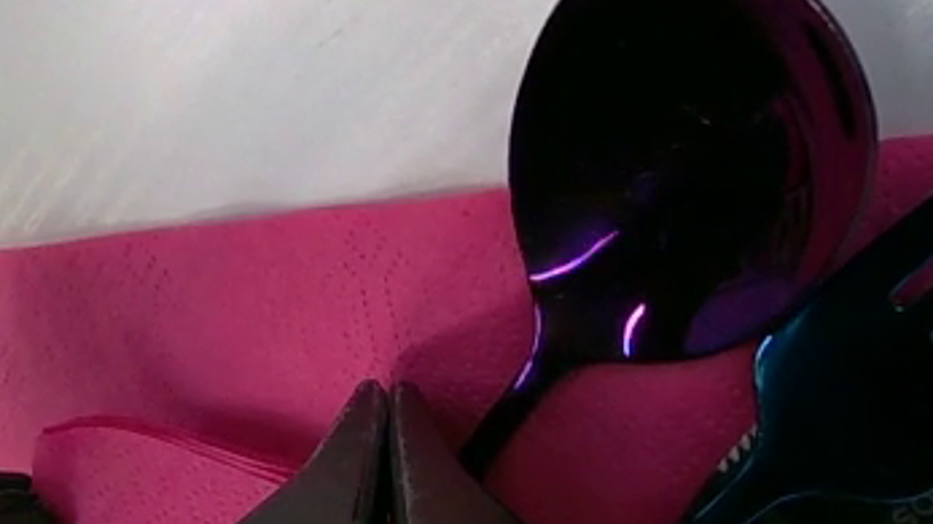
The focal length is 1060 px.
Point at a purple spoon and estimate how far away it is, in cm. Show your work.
Location: (695, 119)
Edges: (512, 194), (845, 243)
Span in pixels = sqrt((845 - 512)^2 + (243 - 194)^2) = 337 px
Physical span: about 3.6 cm
Depth = focal length * physical span / span in pixels = 1060 * 3.6 / 337 = 11.3 cm
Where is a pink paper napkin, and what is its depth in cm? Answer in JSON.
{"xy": [162, 369], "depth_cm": 17.9}
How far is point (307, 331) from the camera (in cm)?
15.9
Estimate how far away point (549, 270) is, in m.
0.12
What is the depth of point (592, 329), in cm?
12.1
